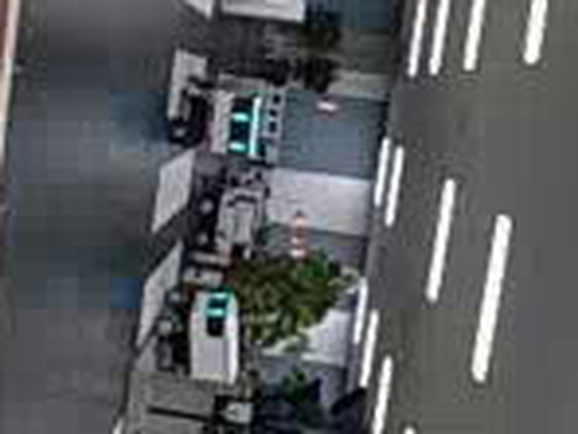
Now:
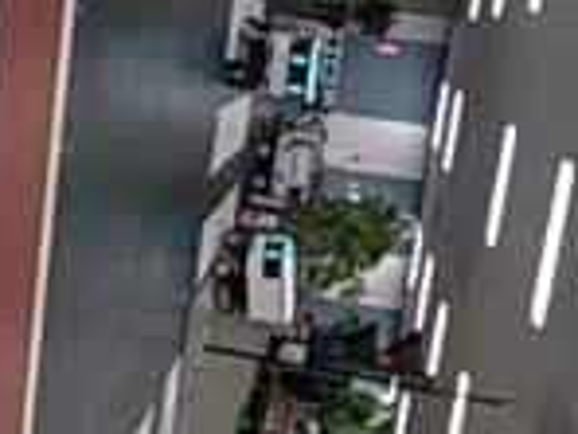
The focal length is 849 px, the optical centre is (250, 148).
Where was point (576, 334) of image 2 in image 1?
[515, 387]
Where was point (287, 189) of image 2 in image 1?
[230, 246]
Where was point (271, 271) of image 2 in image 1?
[214, 329]
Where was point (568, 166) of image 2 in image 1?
[504, 221]
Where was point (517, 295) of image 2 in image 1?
[458, 350]
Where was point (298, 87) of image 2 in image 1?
[240, 144]
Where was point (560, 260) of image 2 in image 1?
[499, 313]
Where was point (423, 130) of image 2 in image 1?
[366, 186]
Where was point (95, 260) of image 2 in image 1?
[33, 322]
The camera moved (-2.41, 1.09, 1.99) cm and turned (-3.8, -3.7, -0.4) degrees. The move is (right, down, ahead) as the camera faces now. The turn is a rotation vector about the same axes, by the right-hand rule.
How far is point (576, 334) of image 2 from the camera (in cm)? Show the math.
Same point in image 1: (515, 387)
Lens distortion: small
Corrected for the turn = (515, 387) rotated by (3.8, 3.7, 0.4) degrees = (570, 334)
Disparity in x = 570 - 576 = -6 px, too small to triangulate
Depth by eye ≈ 550.4 cm
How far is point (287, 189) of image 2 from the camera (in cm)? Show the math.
Same point in image 1: (230, 246)
Lens distortion: small
Corrected for the turn = (230, 246) rotated by (3.8, 3.7, 0.4) degrees = (284, 189)
Disparity in x = 284 - 287 = -3 px, too small to triangulate
Depth by eye ≈ 970.2 cm
